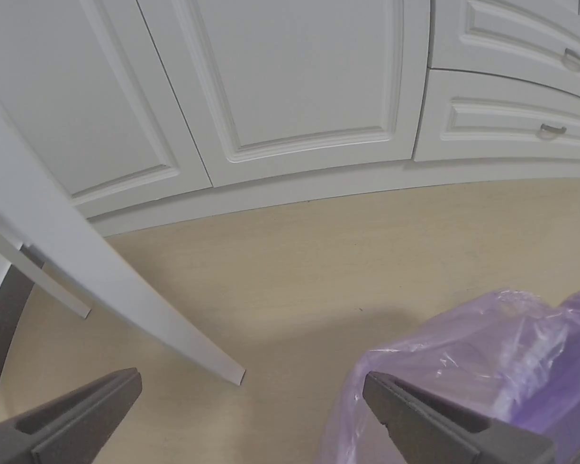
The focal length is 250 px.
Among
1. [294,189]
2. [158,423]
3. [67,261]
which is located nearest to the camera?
[67,261]

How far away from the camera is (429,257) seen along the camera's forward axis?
1.392 feet

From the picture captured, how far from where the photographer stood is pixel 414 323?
1.153ft

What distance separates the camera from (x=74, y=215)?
0.083 meters

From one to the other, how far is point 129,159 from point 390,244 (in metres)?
0.513

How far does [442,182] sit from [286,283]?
43.1 cm

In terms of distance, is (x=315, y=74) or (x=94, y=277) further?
(x=315, y=74)

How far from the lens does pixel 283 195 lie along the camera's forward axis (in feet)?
1.716

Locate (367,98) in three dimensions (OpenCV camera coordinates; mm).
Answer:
(130, -218, 377)

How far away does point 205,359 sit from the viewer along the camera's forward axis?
0.690 ft

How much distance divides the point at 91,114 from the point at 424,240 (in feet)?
2.094

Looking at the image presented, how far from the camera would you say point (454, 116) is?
1.321 feet

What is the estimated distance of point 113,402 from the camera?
5.9cm

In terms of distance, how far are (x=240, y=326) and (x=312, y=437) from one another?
19.8cm

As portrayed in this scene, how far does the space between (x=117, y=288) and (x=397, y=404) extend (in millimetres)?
139

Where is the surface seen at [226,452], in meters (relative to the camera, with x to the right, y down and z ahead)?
(-0.075, 0.294, 0.242)

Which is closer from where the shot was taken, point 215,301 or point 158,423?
point 158,423

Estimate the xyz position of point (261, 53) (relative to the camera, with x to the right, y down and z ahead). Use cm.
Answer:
(-3.3, -25.5, 30.8)

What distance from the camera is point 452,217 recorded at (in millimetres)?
477

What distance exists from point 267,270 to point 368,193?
0.935 feet

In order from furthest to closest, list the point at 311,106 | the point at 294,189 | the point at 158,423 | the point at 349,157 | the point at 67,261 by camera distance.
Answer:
the point at 294,189 → the point at 349,157 → the point at 311,106 → the point at 158,423 → the point at 67,261

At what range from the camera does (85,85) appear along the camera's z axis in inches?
10.73

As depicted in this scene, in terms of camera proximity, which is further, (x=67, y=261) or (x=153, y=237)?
(x=153, y=237)
